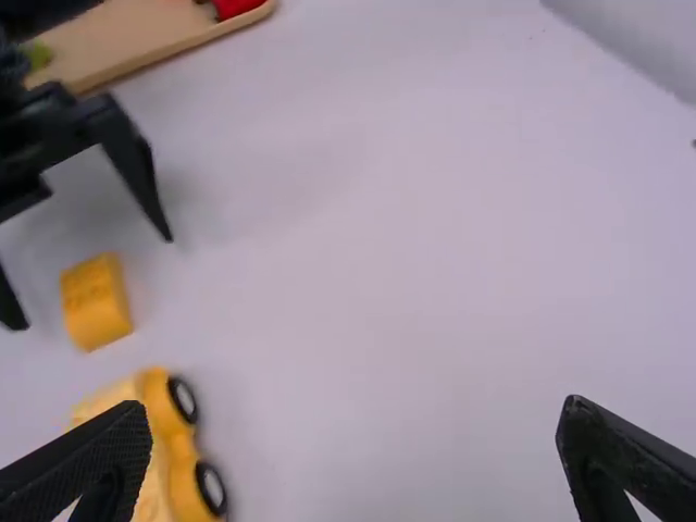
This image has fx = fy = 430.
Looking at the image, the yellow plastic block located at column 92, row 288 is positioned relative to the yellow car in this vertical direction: up.
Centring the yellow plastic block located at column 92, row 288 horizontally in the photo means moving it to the right.
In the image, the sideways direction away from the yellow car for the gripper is right.
